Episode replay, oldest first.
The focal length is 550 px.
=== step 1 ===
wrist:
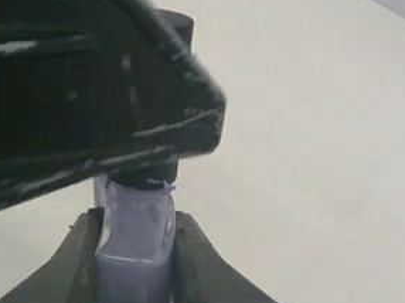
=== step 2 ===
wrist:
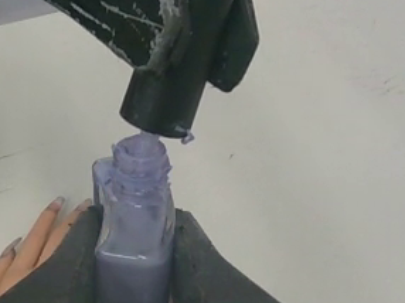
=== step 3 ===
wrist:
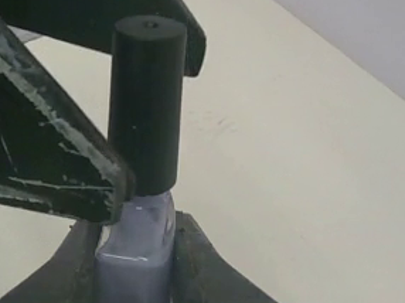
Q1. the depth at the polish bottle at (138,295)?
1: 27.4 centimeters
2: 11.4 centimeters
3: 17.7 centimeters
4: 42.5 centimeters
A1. 2: 11.4 centimeters

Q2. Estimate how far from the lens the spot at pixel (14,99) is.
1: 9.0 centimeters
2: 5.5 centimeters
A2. 1: 9.0 centimeters

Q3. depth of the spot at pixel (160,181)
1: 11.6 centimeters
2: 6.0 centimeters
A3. 1: 11.6 centimeters

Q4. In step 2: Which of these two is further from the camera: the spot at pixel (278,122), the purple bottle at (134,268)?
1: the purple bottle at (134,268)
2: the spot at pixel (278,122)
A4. 2: the spot at pixel (278,122)

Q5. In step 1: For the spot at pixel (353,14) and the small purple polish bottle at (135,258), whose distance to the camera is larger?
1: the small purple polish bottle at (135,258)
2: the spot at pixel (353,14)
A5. 2: the spot at pixel (353,14)

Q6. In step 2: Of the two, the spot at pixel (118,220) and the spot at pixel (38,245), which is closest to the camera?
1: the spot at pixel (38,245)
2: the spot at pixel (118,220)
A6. 2: the spot at pixel (118,220)

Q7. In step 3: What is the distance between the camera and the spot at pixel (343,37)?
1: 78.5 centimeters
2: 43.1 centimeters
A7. 1: 78.5 centimeters

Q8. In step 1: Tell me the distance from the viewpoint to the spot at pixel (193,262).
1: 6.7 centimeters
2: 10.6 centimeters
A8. 2: 10.6 centimeters

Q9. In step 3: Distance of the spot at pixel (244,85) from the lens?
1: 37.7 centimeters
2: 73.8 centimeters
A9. 2: 73.8 centimeters

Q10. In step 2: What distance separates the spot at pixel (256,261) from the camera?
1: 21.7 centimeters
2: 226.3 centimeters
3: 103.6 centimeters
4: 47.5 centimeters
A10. 4: 47.5 centimeters

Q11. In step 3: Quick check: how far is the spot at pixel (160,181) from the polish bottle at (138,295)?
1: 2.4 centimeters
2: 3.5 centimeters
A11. 1: 2.4 centimeters

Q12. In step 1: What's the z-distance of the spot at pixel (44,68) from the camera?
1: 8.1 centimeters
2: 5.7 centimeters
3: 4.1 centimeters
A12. 1: 8.1 centimeters

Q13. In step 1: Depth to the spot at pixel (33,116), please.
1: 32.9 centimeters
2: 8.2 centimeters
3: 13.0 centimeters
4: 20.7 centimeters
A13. 2: 8.2 centimeters

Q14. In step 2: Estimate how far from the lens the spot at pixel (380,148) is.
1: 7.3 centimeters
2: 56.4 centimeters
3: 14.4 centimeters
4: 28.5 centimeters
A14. 2: 56.4 centimeters

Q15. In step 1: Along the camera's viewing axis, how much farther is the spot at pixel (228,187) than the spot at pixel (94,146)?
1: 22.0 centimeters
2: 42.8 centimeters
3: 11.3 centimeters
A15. 2: 42.8 centimeters

